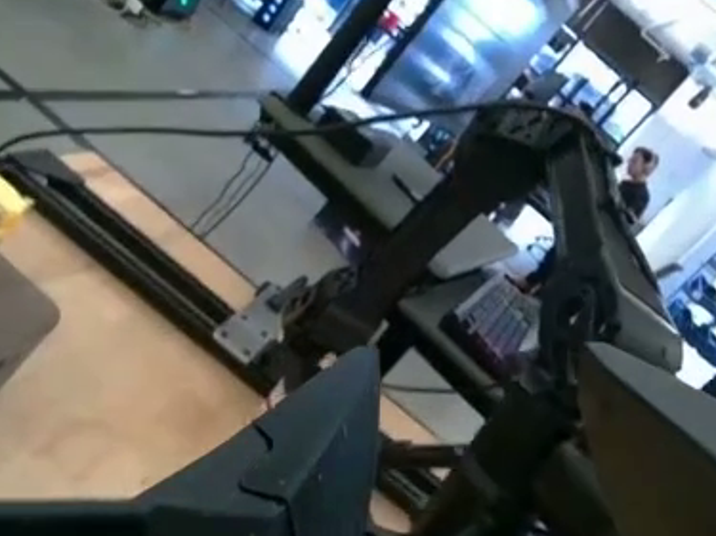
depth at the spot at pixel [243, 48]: 536 cm
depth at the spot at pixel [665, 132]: 456 cm
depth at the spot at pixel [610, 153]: 45 cm
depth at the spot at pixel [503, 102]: 51 cm
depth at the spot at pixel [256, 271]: 271 cm
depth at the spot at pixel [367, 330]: 67 cm
